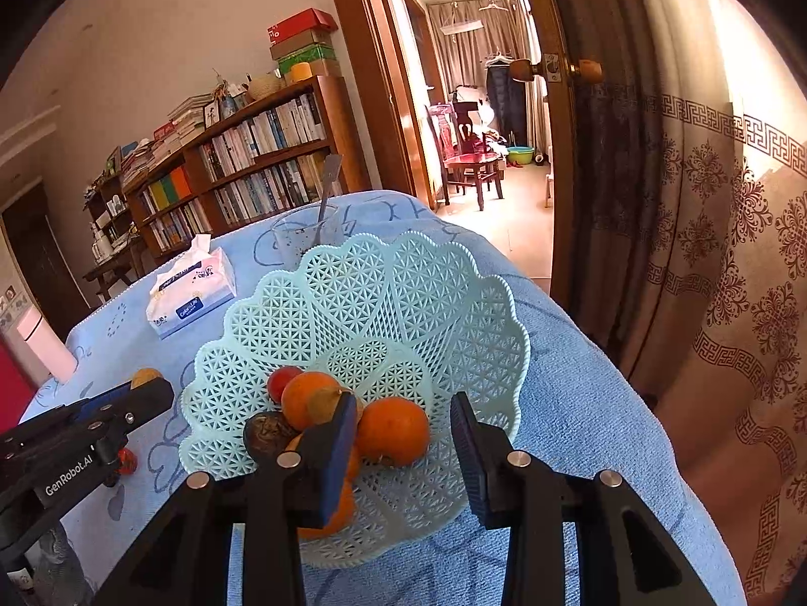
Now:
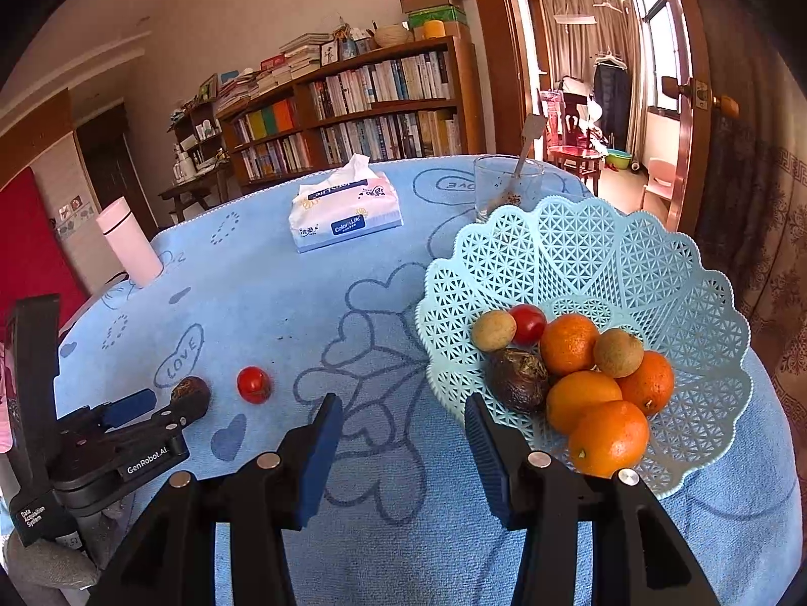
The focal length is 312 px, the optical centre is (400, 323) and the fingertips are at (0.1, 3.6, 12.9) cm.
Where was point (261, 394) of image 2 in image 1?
[131, 466]
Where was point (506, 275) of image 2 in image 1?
[281, 338]
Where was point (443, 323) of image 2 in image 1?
[213, 398]
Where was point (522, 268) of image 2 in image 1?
[297, 326]
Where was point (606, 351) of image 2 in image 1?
[314, 410]
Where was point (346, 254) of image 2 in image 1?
[190, 335]
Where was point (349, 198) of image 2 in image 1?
[186, 283]
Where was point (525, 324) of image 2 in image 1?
[283, 385]
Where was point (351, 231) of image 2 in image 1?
[194, 313]
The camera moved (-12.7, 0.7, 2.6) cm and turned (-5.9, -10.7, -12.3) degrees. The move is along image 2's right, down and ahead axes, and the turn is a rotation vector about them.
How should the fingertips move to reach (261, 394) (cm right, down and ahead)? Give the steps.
In image 1: (131, 466)
Lens distortion: too large to triangulate
Depth by eye ≈ 19.6 cm
Right of the camera ≈ -9.6 cm
Down from the camera ≈ 4.9 cm
Offset = (right, down, depth) - fingertips = (-9.6, 4.9, 19.6) - (0.1, 3.6, 12.9) = (-9.7, 1.3, 6.7) cm
Between the fingers? no
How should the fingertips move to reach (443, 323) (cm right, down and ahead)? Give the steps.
In image 1: (213, 398)
Lens distortion: too large to triangulate
Depth by eye ≈ 18.5 cm
Right of the camera = (x - centre x) × depth / focal length = (443 - 400) × 18.5 / 312 = 2.5 cm
Down from the camera = (y - centre y) × depth / focal length = (323 - 323) × 18.5 / 312 = 0.0 cm
Offset = (right, down, depth) - fingertips = (2.5, 0.0, 18.5) - (0.1, 3.6, 12.9) = (2.4, -3.6, 5.6) cm
Between the fingers? no
